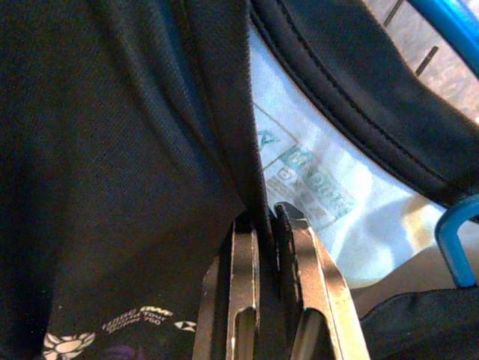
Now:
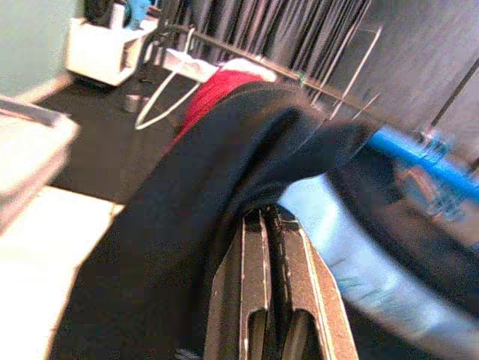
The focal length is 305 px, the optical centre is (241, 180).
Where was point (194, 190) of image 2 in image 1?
moved
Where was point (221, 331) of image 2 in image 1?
on the gripper
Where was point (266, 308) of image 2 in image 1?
on the gripper
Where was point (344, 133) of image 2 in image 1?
moved
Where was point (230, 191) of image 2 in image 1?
moved
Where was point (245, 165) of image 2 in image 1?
moved
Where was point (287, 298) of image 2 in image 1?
on the gripper
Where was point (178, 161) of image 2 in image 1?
moved
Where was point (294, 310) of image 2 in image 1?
on the gripper
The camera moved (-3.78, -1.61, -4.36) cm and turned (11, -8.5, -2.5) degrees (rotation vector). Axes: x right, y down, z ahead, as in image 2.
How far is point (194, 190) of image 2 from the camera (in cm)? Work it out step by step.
Match in image 1: it moved, so can't triangulate
Depth ≈ 9.2 cm
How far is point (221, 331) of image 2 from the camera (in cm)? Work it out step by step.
Match in image 1: it moves with the camera, so can't triangulate
Depth ≈ 5.9 cm
